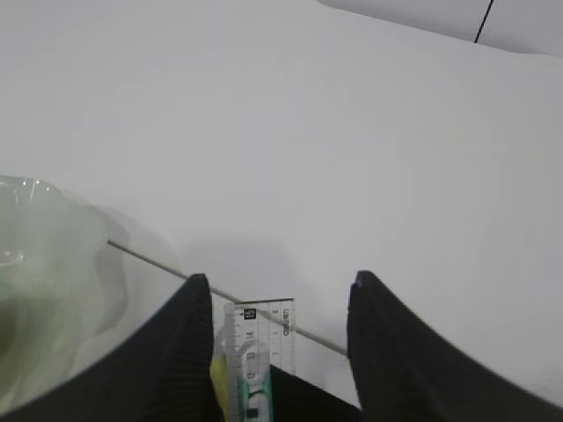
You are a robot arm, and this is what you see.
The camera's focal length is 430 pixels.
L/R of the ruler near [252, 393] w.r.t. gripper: Left
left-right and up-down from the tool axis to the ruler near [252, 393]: Left 0.4 in, down 3.4 in
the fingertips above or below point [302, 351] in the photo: Above
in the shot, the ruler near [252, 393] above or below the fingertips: Below
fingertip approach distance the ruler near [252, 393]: 1.5 in
